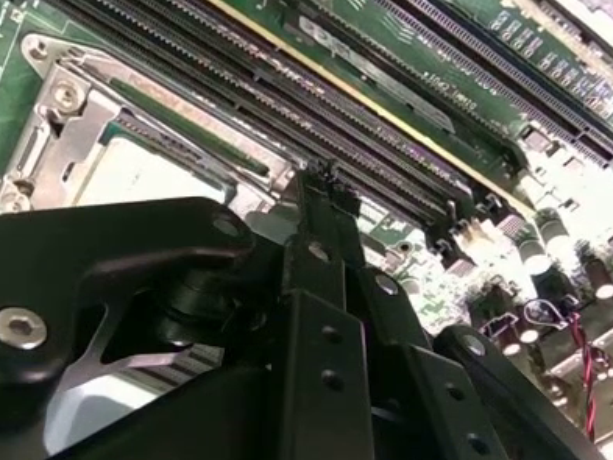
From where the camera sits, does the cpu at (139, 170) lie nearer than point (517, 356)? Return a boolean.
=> True
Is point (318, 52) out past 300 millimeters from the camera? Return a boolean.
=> False
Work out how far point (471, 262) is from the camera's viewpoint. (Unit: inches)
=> 7.3 inches.
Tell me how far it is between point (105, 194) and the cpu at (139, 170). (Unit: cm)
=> 1.5 centimeters.
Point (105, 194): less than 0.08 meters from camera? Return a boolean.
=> False
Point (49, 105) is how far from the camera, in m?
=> 0.171 meters.
